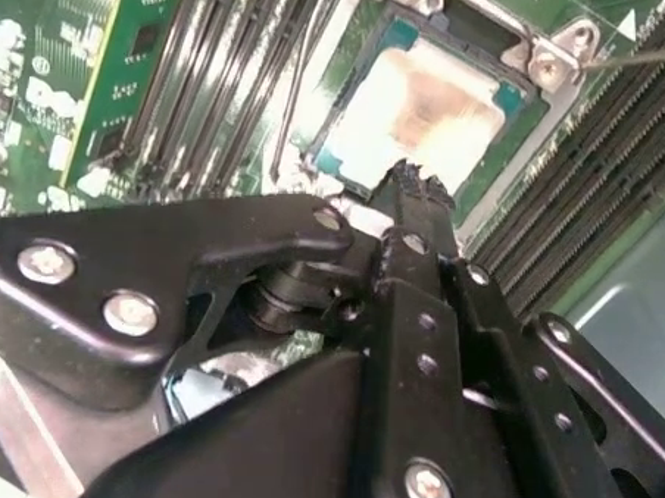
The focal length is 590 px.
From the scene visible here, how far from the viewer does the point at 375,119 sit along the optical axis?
175 millimetres

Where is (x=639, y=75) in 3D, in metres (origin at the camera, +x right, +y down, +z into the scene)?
(0.090, -0.051, 0.164)

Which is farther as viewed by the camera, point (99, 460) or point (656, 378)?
point (656, 378)

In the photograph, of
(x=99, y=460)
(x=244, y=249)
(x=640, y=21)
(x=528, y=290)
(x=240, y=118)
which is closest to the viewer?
(x=99, y=460)

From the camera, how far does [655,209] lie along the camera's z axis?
7.46 inches

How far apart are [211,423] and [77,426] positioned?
1.4 centimetres

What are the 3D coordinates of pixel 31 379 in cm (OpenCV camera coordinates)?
(-3.4, 1.5, 6.8)

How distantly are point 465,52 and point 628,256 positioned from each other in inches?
3.77

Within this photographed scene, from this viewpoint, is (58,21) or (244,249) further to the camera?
(58,21)

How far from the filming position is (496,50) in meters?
0.165

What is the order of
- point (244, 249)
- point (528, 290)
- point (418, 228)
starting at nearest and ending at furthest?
point (244, 249) < point (418, 228) < point (528, 290)

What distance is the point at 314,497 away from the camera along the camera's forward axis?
0.205 feet

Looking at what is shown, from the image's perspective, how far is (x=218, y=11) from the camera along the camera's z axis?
0.547 ft

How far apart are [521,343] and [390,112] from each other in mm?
94

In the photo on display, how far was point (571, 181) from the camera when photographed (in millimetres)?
185

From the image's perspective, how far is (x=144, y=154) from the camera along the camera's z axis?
0.192 m

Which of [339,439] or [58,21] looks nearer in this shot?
[339,439]

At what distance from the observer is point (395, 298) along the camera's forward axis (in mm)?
93

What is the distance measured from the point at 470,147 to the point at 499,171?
0.017 metres

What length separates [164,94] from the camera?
181 millimetres

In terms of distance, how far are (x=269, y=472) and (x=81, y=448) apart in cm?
2.0

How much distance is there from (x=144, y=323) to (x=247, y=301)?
0.040m

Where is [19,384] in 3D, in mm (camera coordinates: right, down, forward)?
(-34, 15, 67)
